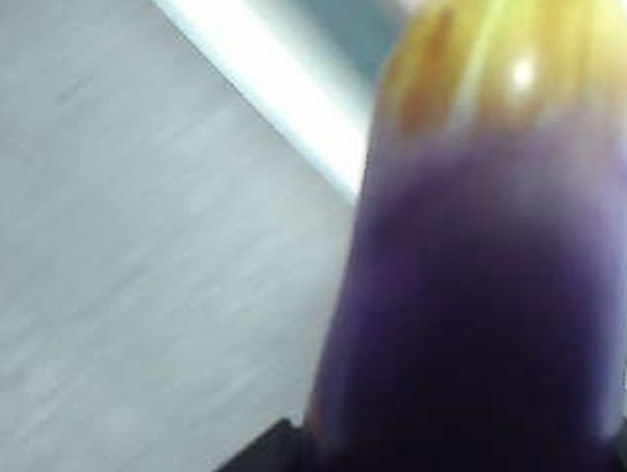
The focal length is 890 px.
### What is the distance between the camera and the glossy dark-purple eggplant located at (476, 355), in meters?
0.095 m

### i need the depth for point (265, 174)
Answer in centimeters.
42.7 cm

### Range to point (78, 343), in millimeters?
387 mm

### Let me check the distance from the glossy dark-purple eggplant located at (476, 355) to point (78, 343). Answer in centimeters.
31.5 cm

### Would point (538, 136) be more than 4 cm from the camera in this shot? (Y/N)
Y

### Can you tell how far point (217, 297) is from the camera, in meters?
0.409 m

